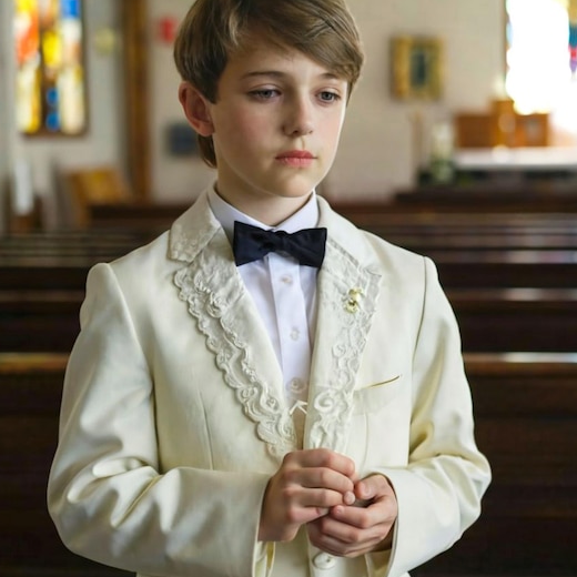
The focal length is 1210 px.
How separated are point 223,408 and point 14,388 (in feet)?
3.34

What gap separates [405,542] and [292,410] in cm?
18

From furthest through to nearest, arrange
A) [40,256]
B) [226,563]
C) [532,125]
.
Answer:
[532,125] > [40,256] > [226,563]

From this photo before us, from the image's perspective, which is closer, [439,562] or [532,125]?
[439,562]

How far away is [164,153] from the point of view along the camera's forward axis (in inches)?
488

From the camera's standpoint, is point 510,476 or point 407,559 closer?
point 407,559

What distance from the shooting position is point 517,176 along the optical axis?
10575 millimetres

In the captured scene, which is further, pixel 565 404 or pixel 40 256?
pixel 40 256

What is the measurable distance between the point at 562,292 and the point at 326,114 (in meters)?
1.71

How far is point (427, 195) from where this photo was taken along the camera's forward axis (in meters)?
8.99

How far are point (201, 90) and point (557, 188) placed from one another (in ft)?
27.8

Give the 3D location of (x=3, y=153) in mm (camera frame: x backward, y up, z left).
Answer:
(-8898, 993, 2096)

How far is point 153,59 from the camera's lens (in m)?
12.3

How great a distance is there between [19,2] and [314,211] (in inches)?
362

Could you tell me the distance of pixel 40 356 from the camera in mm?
2260

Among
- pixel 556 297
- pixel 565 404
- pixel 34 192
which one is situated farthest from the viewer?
pixel 34 192

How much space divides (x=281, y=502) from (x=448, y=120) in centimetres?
1157

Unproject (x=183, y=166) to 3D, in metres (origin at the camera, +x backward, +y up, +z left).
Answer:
(-12.39, 1.25, 1.08)

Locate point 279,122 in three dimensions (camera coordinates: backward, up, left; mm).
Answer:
(-1233, 169, 10)

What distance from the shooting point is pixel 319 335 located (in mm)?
1276

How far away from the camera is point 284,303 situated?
4.27 ft

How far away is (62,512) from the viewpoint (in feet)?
4.06

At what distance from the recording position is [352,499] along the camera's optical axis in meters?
1.16
